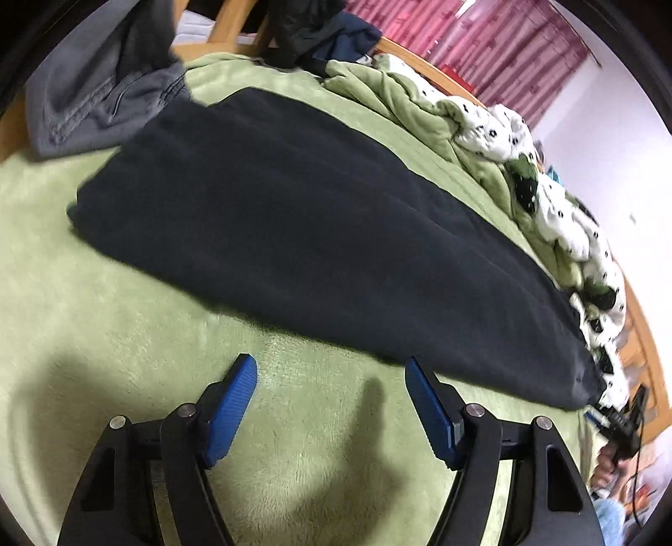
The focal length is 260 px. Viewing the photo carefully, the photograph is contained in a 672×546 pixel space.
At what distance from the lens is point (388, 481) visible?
10.5cm

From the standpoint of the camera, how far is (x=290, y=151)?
177 millimetres

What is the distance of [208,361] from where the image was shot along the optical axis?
0.102 m

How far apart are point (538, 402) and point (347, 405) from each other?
9.81 inches

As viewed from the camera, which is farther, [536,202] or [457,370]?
[536,202]

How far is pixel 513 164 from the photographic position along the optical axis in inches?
23.77

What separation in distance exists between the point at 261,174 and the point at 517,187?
842 mm

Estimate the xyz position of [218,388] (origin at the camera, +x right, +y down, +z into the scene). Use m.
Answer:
(-0.039, 0.034, 0.079)

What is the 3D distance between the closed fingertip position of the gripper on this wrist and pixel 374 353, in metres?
0.030

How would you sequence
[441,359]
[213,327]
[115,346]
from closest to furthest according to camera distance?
[115,346] < [213,327] < [441,359]

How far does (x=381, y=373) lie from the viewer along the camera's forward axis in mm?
143

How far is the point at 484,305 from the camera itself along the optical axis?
0.204 m

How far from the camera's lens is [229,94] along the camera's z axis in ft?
0.923

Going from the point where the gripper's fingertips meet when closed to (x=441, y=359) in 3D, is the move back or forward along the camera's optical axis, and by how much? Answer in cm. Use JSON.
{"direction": "forward", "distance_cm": 2.8}

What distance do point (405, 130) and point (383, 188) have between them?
0.499 metres

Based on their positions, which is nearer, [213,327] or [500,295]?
[213,327]

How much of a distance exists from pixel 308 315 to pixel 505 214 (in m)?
0.834

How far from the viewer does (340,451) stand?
0.347ft

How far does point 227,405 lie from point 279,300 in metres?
0.064

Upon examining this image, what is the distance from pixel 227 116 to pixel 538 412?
0.419 meters

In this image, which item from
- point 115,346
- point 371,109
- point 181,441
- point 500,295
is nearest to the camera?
point 181,441

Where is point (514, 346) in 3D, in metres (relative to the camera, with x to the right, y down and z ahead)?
(0.178, 0.054, 0.204)

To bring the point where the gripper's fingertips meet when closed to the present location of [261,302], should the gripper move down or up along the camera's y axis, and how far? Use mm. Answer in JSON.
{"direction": "up", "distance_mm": 29}

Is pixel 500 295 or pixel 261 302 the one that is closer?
pixel 261 302

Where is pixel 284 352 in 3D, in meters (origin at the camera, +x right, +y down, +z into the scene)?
(-0.023, 0.030, 0.124)

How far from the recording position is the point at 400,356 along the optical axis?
0.149 metres

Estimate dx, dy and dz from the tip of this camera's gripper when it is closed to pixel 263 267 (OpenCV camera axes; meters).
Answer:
(-0.035, -0.047, 0.000)
